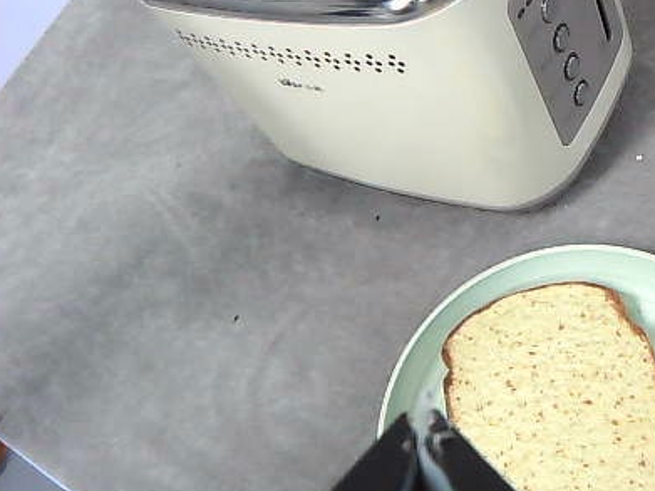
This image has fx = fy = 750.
- Let me know the depth of the bread at column 575, row 408. Give it in millimeters. Roughly is fine.
- 364 mm
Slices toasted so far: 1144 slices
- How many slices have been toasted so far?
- So far, 1144 slices have been toasted.
- Depth of the point at column 201, row 126 minus depth of the point at column 372, row 227 (millimeters)? Roughly is fine.
- 162 mm
- Give me the depth of the cream toaster at column 409, row 72. Give it in millimeters. Roughly is fine.
- 367 mm
- What's the camera's distance to the point at column 17, row 32 (millimeters)? Roughly is fine.
- 1529 mm
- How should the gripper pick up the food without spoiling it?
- Grip it gently by its edges, since a slice of bread is soft and squashes or tears easily.
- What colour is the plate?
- The plate is pale green.
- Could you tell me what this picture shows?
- A toaster stands on a grey surface near a plate holding a slice of bread, with the tip of a dark gripper at the bottom edge.
